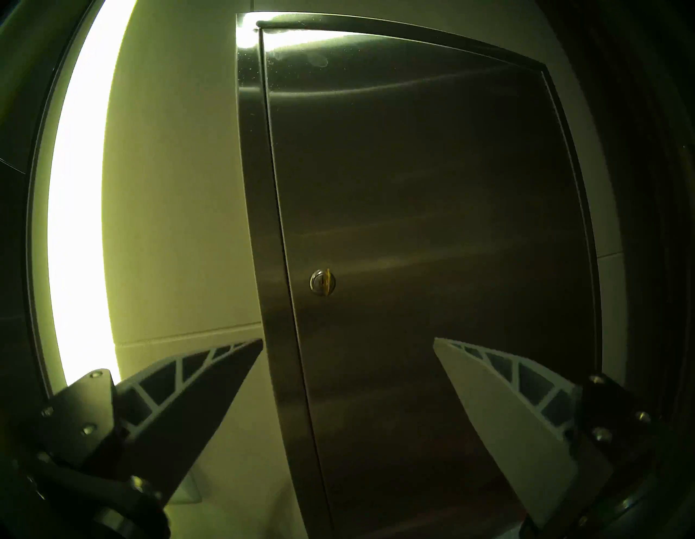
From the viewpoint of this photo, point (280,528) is twenty-one centimetres away.
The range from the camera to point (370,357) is twenty-three centimetres.
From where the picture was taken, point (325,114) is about twenty-three centimetres away.
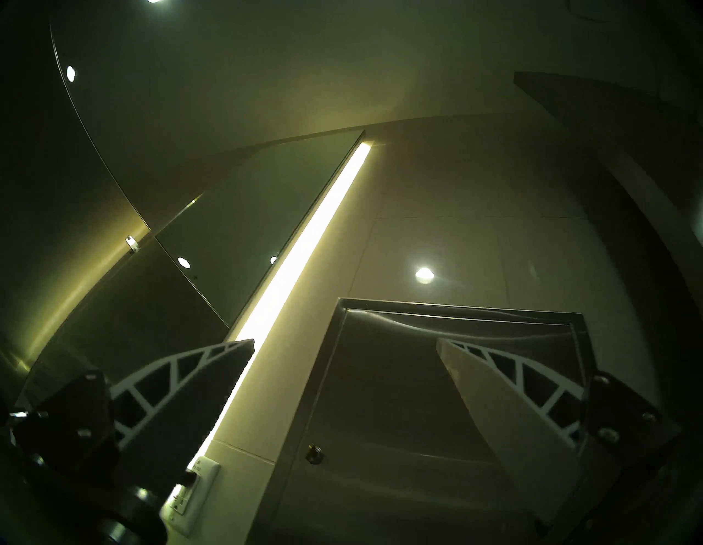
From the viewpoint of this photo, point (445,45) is one hundred five centimetres away.
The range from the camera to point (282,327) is fifty-two centimetres.
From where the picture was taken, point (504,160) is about eighty-three centimetres away.
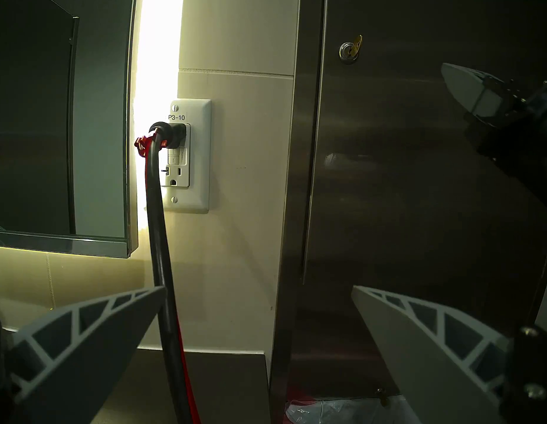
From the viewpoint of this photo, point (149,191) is nineteen centimetres away.
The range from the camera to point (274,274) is thirty-four centimetres.
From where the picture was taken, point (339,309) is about thirty-six centimetres away.
